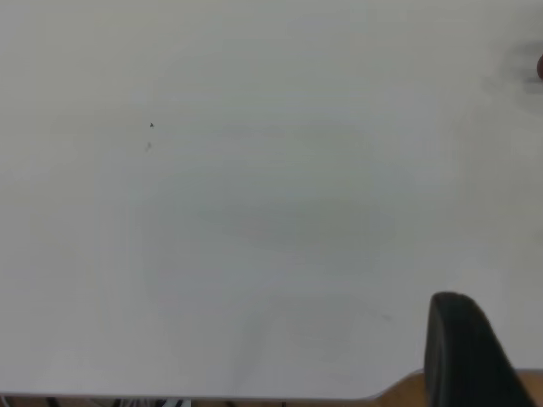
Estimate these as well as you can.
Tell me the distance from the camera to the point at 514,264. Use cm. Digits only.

48.8

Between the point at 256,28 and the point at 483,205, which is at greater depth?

point at 256,28

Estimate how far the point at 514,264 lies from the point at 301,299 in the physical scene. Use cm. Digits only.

17.3

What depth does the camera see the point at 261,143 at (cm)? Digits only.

55.5

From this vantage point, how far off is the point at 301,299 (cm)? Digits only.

48.7

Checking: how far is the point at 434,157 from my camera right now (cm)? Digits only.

53.6

